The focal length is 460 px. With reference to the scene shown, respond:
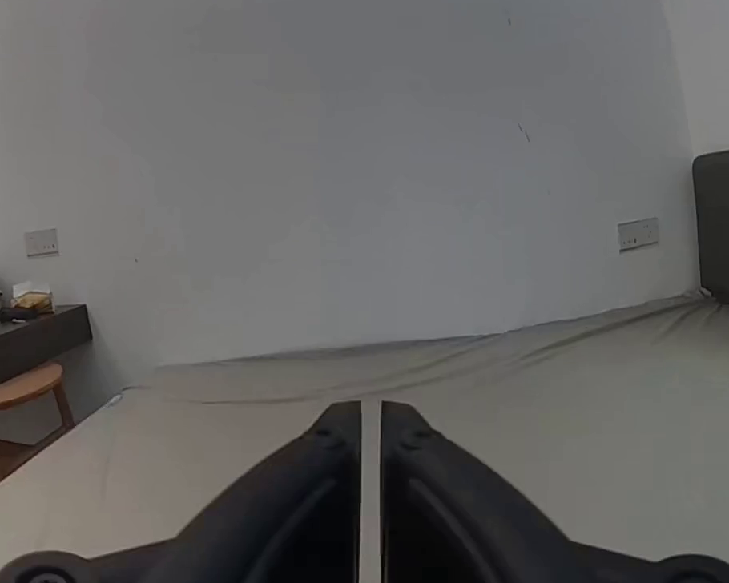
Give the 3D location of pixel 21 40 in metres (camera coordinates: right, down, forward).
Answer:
(-1.443, -0.958, 1.326)

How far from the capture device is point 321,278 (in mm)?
1463

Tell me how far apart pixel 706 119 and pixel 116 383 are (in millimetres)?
2361

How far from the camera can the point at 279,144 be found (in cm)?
138.5

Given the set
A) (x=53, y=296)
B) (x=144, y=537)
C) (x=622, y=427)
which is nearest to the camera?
(x=144, y=537)

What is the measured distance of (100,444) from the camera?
37.46 inches

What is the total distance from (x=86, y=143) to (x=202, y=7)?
649 millimetres

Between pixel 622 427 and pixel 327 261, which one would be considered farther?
pixel 327 261

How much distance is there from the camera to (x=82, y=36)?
4.345 ft

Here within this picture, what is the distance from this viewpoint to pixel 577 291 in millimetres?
1453

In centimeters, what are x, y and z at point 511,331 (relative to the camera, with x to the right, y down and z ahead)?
(48.7, 14.2, 147.5)

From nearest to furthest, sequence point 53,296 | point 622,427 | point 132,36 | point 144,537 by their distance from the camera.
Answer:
1. point 144,537
2. point 622,427
3. point 132,36
4. point 53,296

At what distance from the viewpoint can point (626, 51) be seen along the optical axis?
4.234 ft

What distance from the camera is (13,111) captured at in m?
1.38

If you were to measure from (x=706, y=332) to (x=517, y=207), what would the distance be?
2.350 ft

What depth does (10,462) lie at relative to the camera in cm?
152.4

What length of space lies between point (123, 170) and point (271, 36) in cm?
69.8

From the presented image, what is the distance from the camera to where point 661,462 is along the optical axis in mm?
634

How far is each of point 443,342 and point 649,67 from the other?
1237mm

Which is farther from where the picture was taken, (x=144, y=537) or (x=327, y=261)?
(x=327, y=261)

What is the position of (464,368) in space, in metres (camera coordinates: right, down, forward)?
(0.269, 0.216, 1.222)

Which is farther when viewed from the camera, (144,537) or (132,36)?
(132,36)

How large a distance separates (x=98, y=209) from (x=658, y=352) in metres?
1.83
